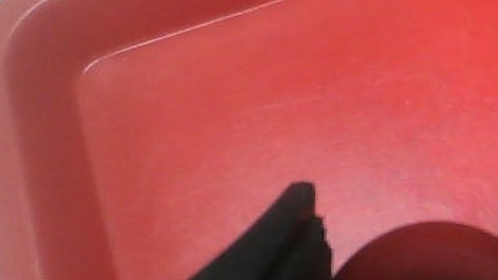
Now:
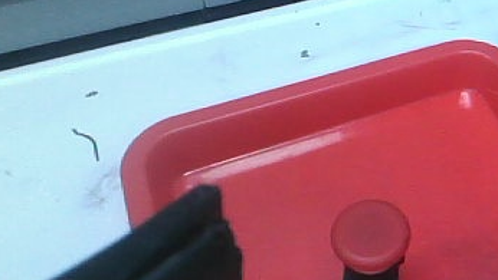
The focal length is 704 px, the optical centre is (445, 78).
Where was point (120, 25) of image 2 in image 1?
out of view
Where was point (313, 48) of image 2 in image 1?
out of view
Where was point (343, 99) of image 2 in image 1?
out of view
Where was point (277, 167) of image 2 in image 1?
[254, 48]
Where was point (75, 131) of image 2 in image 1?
out of view
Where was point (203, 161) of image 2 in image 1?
[128, 36]
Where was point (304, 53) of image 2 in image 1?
out of view
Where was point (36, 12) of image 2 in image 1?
out of view
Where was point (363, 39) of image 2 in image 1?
out of view
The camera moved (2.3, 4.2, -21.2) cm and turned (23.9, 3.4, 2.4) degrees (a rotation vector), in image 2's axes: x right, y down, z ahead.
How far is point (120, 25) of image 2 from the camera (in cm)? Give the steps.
Same point in image 1: out of view, so can't triangulate
Depth by eye ~ 53.2 cm
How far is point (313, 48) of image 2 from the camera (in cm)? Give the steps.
Same point in image 1: out of view, so can't triangulate
Depth by eye ~ 53.9 cm
